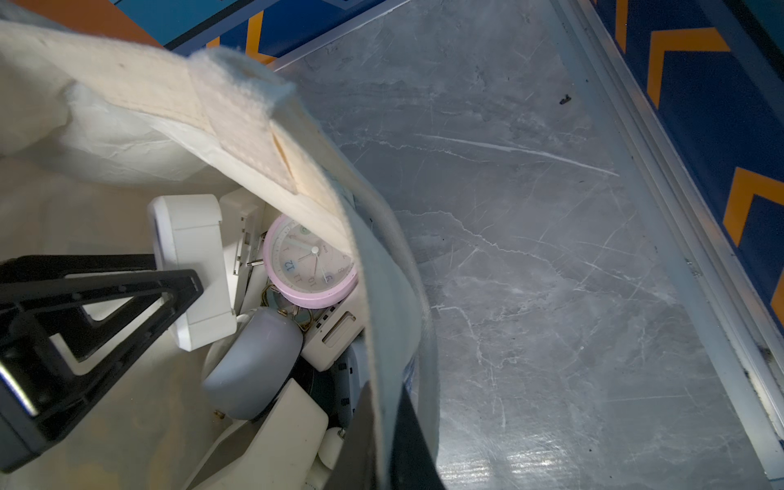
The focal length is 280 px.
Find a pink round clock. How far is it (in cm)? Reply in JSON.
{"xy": [311, 259], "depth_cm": 25.3}
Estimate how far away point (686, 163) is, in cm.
31.6
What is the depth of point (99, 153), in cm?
16.4
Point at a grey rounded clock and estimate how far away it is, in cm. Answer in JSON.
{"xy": [254, 360], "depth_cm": 22.8}
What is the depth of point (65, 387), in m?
0.125
